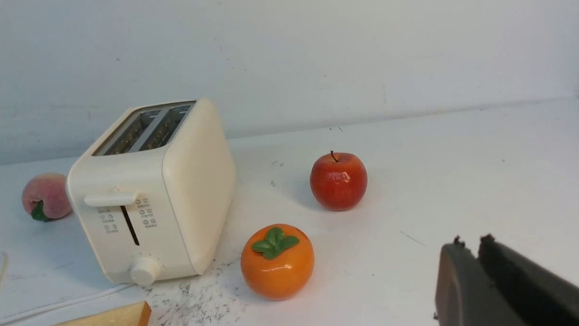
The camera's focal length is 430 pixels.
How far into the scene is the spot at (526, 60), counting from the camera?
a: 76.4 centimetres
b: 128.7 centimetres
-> a
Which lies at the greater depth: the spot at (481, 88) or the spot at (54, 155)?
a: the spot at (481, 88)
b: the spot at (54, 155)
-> b
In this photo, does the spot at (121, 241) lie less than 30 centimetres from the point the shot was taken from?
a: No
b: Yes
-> a
